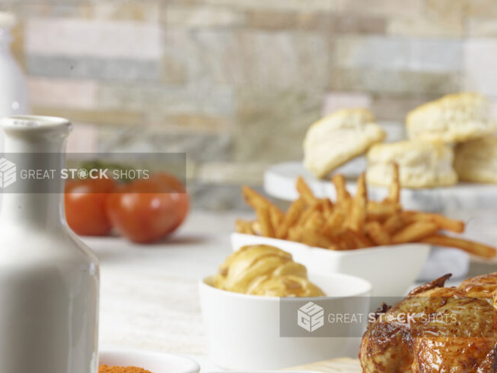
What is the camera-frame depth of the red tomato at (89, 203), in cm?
302.7
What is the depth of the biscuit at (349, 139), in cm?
254.1
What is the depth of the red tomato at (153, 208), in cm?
293.4
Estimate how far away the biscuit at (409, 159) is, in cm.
243.8
